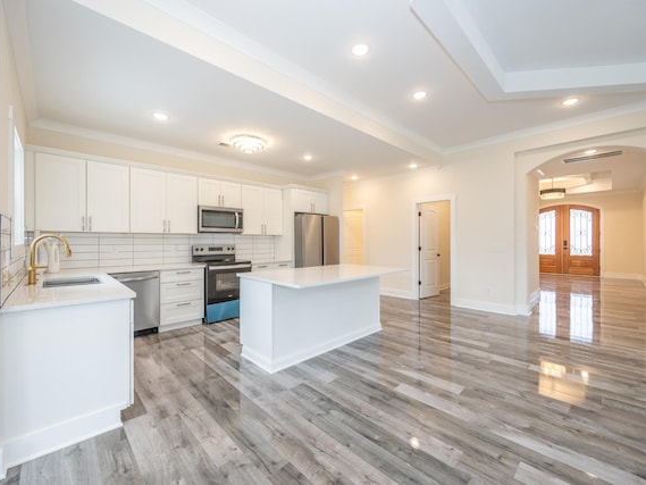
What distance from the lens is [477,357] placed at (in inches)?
122

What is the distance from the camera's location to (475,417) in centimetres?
205

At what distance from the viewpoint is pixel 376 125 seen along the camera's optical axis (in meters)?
3.95

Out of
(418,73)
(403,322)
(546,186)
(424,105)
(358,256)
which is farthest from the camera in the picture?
(546,186)

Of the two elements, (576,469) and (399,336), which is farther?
(399,336)

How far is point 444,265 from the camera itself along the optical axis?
7.21 meters

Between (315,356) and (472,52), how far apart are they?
316 centimetres

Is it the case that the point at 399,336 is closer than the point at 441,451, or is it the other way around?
the point at 441,451

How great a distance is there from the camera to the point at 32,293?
6.26 ft

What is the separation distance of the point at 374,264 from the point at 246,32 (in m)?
5.16

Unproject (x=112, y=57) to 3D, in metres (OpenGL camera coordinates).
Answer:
(-1.62, 1.42, -2.22)

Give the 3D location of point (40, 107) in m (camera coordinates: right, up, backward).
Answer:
(-3.03, 1.44, -3.07)

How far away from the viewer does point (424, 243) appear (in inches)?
242

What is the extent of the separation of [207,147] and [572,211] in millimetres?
11251

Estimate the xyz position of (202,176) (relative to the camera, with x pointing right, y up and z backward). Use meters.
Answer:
(-1.85, 1.01, -4.47)

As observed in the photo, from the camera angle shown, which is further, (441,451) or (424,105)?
(424,105)

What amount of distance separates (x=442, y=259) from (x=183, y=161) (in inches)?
232

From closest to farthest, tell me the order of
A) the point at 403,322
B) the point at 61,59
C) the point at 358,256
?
the point at 61,59, the point at 403,322, the point at 358,256

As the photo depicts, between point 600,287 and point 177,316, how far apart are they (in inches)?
374

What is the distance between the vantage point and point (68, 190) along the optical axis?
335cm

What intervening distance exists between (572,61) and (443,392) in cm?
350

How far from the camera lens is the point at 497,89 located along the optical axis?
315cm

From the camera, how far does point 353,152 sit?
468 centimetres
